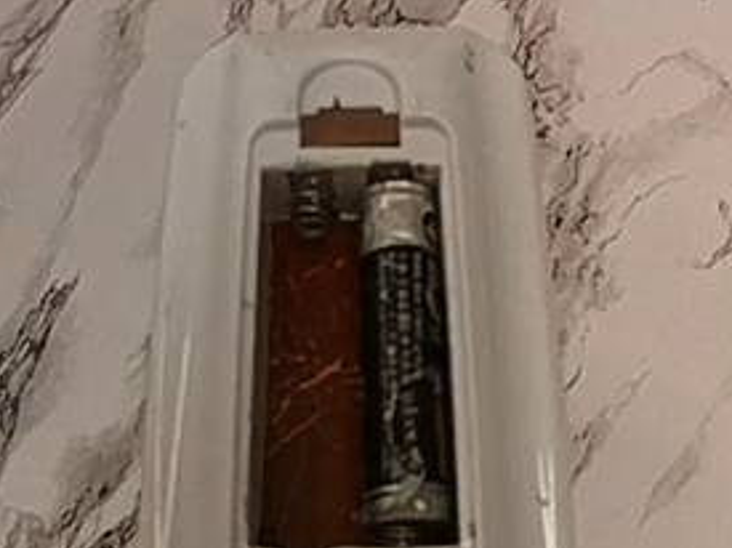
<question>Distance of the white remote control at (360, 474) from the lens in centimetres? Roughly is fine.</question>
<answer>10 cm.</answer>
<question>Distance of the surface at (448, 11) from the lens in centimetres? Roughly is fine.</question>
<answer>28 cm.</answer>
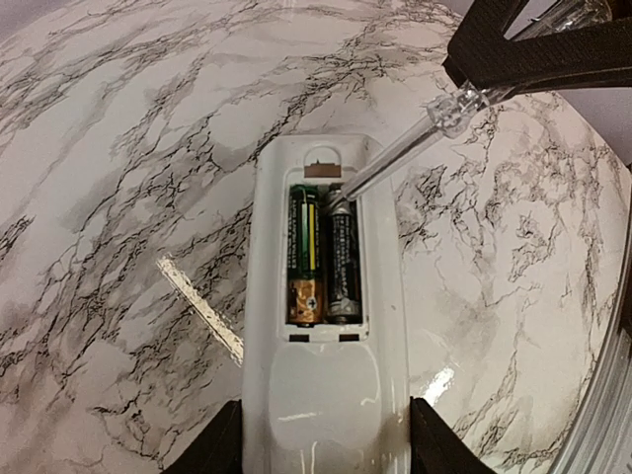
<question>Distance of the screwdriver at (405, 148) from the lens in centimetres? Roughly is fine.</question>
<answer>9 cm.</answer>
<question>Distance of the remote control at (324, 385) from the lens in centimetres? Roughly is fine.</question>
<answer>8 cm.</answer>
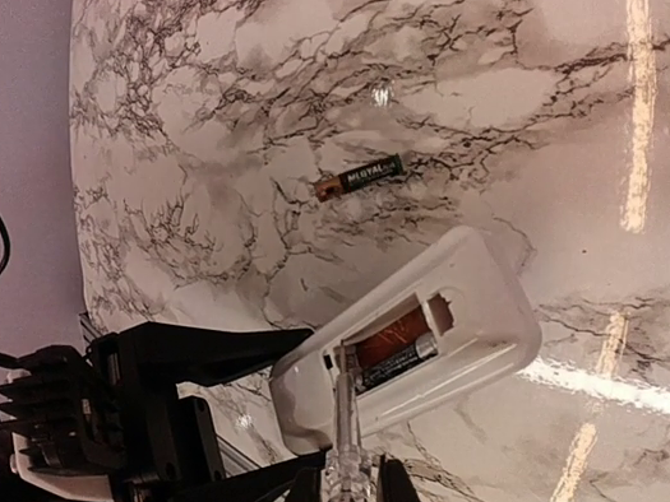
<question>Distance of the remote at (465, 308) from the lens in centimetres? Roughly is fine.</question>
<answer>12 cm.</answer>
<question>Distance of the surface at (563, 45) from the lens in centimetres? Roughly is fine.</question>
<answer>15 cm.</answer>
